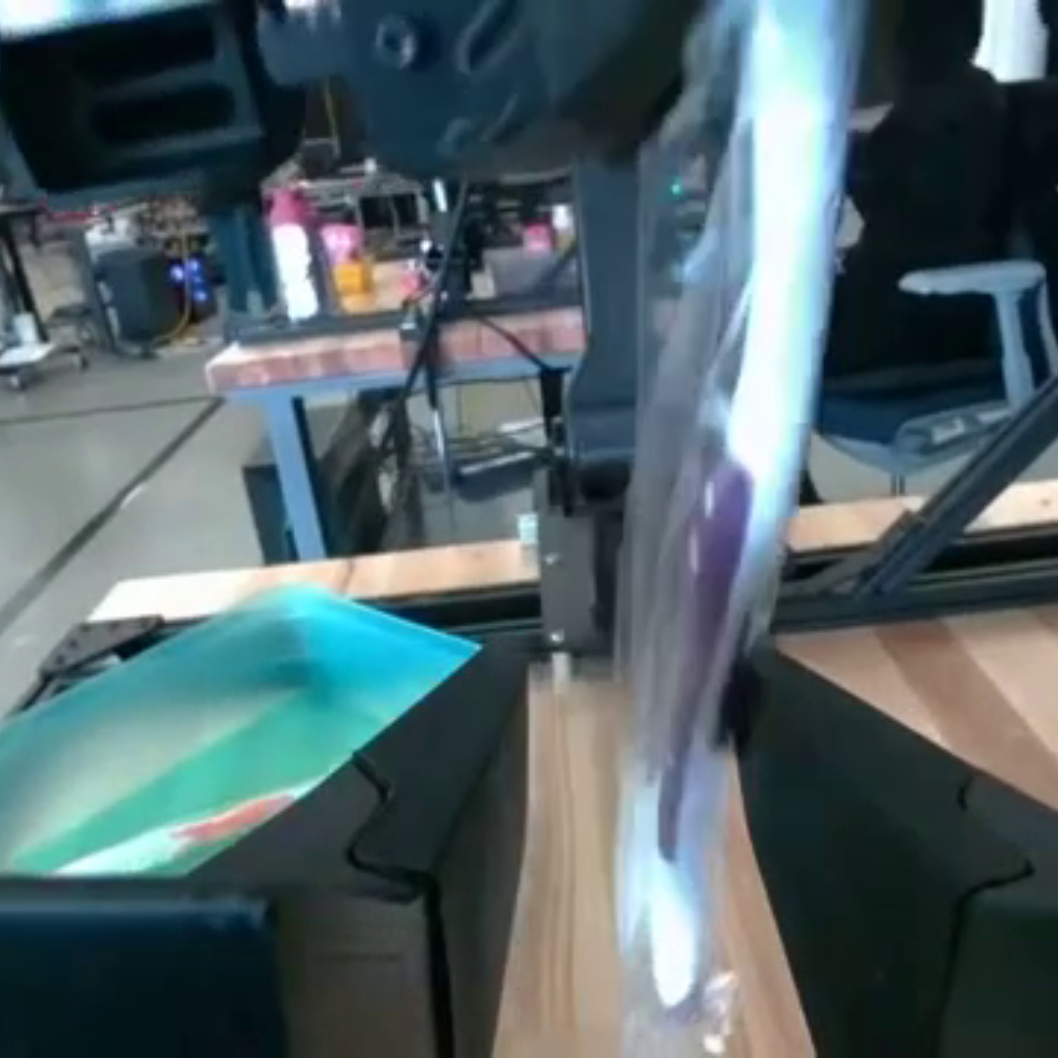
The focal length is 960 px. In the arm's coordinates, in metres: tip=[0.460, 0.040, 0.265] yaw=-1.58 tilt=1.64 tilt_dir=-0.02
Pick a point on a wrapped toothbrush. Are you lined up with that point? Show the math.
Wrapped toothbrush: at (733, 559)
Going straight down, the gripper lands at: (634, 702)
Gap right in the image ≈ 0.010 m
Gap up in the image ≈ -0.020 m (measured parallel to the ground, though from here the point appears above the landing spot)
Image right, in the arm's axes = (cos(yaw), sin(yaw)) = (cos(-1.58), sin(-1.58)) = (-0.009, -1.000)
Image up, in the arm's axes = (-sin(yaw), cos(yaw)) = (1.000, -0.009)
Move = gap right · image right + gap up · image up = 0.010 · (-0.009, -1.000) + (-0.020) · (1.000, -0.009) = (-0.020, -0.010) m
Goal = tip + move = (0.460, 0.040) + (-0.020, -0.010) = (0.440, 0.030) m
Distance to move = √((-0.020)² + (-0.010)²) = 0.022 m
Lined up (within 0.02 m)? 0.022 ≥ 0.02, so no
